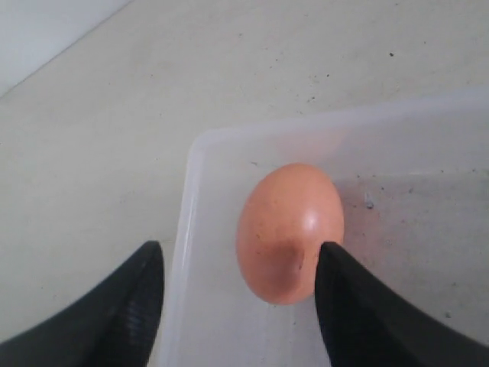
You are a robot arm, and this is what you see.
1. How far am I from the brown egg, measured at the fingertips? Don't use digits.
Three centimetres.
